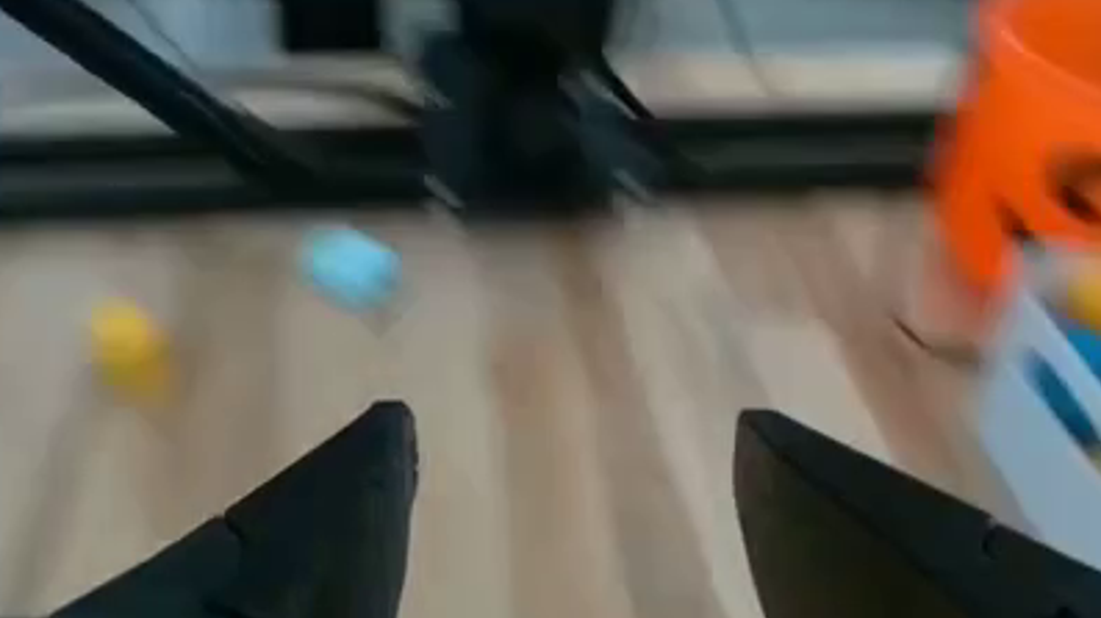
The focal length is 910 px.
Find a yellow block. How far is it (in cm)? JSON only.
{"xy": [126, 336], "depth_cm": 39.8}
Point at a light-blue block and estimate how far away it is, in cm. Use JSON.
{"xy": [348, 267], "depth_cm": 46.1}
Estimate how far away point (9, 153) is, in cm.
52.2
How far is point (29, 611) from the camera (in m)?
0.332
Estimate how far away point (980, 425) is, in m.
0.407
